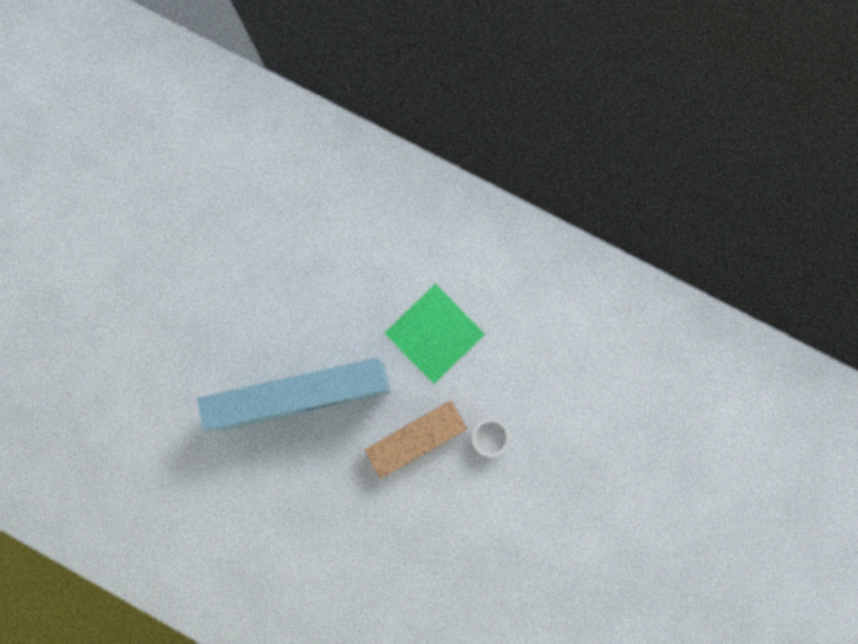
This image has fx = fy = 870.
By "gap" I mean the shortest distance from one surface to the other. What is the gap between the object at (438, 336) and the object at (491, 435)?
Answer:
About 5.4 centimetres
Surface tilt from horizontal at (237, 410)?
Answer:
About 0°
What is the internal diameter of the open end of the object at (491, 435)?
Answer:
About 2.8 centimetres
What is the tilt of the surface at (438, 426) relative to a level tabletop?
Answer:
About 0°
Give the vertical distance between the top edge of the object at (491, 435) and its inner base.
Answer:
About 1.9 centimetres
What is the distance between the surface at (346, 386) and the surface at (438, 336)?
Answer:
About 12.1 centimetres
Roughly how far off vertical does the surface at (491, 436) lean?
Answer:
About 89°
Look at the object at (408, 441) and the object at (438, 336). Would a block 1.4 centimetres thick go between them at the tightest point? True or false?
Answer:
True
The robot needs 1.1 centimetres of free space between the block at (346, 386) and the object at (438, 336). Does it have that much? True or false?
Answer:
True
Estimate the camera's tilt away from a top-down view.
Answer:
About 7°
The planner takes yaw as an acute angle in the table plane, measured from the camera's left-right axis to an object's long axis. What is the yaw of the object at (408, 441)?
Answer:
About 30°
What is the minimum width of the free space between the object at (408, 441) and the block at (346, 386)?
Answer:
About 3.4 centimetres
